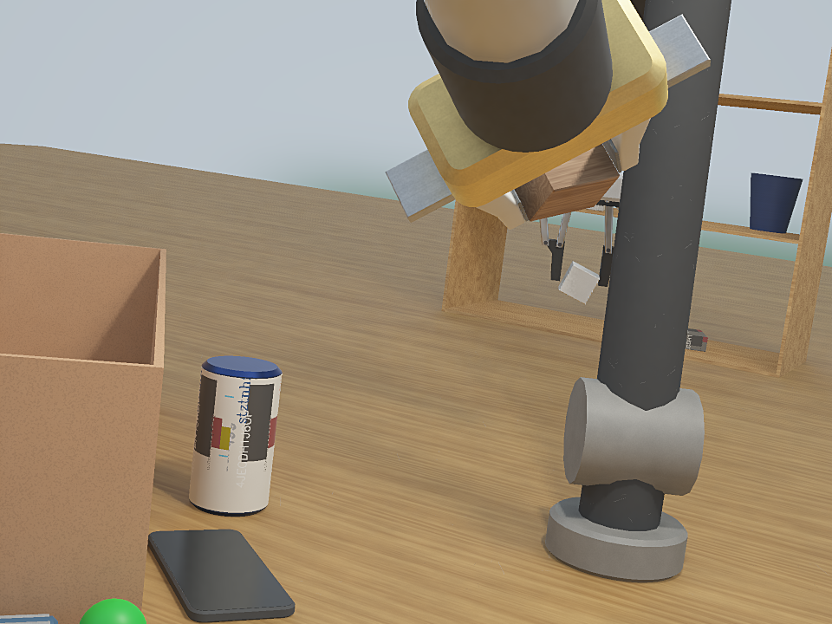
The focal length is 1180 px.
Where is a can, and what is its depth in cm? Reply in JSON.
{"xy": [235, 435], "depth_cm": 94.8}
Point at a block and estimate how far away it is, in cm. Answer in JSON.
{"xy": [569, 185], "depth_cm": 49.9}
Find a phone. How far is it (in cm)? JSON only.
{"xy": [218, 576], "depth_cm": 81.5}
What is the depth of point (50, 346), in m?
1.27
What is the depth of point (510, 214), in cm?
50.1
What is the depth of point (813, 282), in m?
2.10
